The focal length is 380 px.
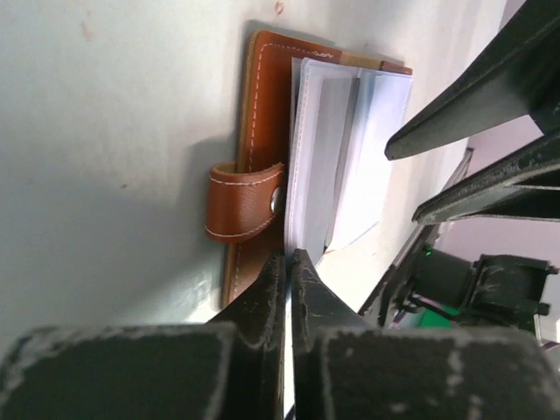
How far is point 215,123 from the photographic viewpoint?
113 mm

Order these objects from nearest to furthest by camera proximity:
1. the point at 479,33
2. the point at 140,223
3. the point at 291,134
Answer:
the point at 140,223, the point at 291,134, the point at 479,33

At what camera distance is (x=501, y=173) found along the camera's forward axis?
0.136 m

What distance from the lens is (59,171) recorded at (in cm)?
8.0

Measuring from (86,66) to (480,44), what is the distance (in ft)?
1.567

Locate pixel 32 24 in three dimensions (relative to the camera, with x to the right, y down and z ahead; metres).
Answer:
(-0.044, -0.033, 0.068)

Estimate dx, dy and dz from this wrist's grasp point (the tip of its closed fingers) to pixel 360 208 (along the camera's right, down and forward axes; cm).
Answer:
(4.1, -1.9, 6.2)

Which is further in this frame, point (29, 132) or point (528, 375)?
point (29, 132)

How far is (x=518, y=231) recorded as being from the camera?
2.226 ft

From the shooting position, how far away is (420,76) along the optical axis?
0.270 m

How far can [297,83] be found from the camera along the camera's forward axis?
0.419 feet

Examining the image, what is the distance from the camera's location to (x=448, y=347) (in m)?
0.031

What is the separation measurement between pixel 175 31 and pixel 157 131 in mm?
25

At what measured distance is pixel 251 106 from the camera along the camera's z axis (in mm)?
118

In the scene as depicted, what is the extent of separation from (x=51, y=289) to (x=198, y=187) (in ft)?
0.154

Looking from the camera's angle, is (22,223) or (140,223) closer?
(22,223)

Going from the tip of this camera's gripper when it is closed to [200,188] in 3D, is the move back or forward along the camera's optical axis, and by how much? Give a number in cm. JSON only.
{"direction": "back", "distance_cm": 3.3}

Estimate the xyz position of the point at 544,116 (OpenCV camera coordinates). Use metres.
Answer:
(0.125, -0.044, 0.171)

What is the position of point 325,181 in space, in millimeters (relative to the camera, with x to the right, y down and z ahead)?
(20, -12, 162)

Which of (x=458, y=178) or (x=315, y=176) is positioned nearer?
(x=315, y=176)

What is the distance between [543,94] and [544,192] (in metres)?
0.046

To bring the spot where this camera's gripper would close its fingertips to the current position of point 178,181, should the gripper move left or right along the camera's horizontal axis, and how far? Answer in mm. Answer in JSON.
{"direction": "left", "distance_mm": 33}

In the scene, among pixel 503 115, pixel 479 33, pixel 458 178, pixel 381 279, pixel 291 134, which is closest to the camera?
pixel 291 134

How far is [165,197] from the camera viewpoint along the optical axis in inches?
4.17

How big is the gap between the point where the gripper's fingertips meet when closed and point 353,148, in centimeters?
6.6

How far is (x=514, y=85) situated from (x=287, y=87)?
98 millimetres
